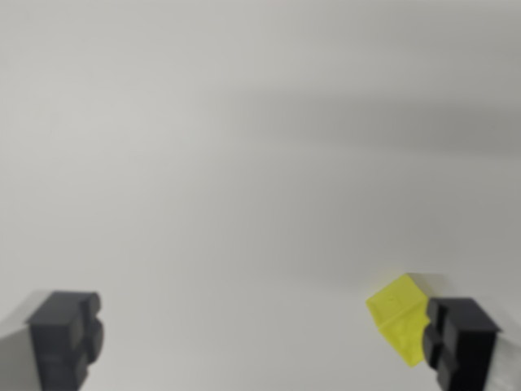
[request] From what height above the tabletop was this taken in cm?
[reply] 40.4 centimetres
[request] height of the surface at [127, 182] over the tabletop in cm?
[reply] 0.0 centimetres
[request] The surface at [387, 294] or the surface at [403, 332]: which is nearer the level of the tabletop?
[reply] the surface at [387, 294]
